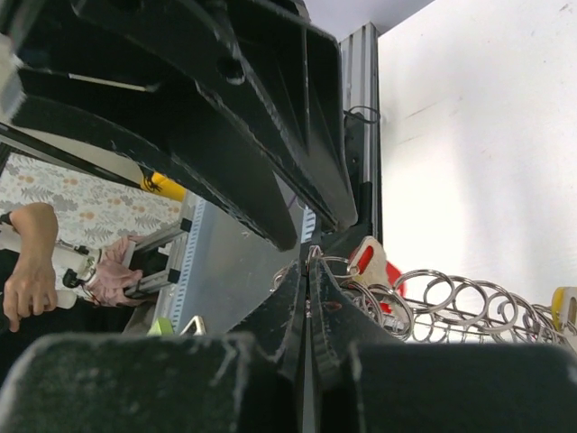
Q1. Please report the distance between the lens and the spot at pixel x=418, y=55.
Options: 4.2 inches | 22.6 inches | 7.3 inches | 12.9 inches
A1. 22.6 inches

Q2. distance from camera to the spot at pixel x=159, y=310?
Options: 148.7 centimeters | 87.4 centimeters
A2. 87.4 centimeters

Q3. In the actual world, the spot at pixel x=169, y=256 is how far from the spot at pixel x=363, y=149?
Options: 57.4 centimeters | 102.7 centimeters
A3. 57.4 centimeters

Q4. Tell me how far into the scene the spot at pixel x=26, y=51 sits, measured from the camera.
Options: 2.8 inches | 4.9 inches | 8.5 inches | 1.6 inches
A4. 4.9 inches

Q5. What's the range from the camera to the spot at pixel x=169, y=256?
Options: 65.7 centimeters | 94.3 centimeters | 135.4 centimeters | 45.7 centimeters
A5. 94.3 centimeters

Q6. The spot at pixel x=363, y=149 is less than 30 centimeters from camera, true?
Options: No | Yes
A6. No

